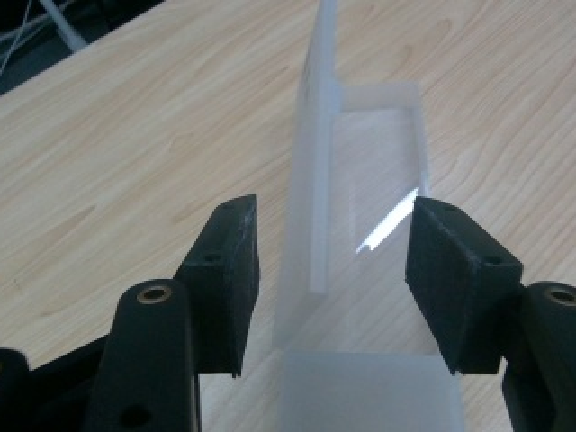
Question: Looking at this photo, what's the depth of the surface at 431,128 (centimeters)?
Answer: About 24.5 cm.

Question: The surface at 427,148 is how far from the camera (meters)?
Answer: About 0.237 m.

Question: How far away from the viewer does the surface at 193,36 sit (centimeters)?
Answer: About 35.5 cm.

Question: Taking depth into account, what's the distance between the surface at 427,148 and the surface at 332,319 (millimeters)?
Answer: About 121 mm.

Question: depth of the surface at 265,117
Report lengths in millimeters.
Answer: About 279 mm.

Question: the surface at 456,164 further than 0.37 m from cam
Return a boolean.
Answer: False

